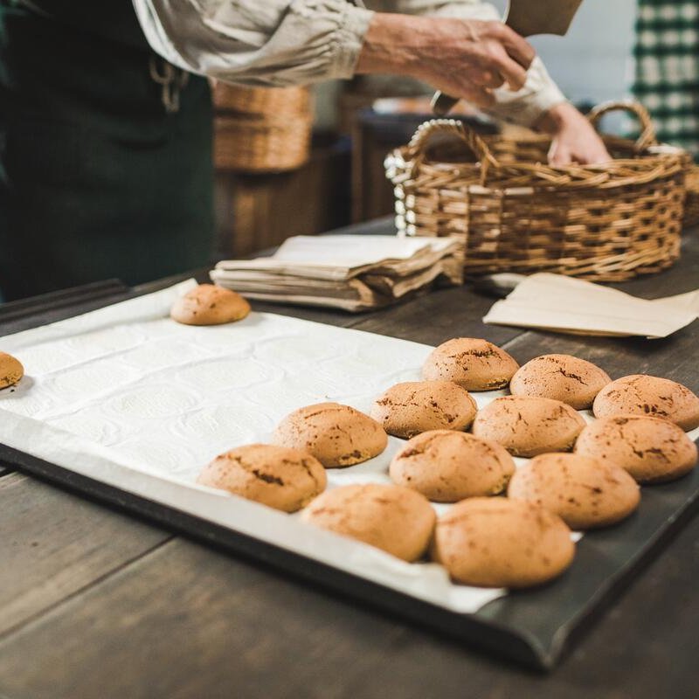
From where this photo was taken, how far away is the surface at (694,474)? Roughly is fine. It's 105cm away.
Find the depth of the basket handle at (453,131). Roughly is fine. That's 151cm.
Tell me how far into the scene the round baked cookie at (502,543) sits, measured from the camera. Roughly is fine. Depth: 94cm.
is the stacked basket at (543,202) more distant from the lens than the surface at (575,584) yep
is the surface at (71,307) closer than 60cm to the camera nope
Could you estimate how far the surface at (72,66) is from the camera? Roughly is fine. The camera is 165cm from the surface at (72,66).
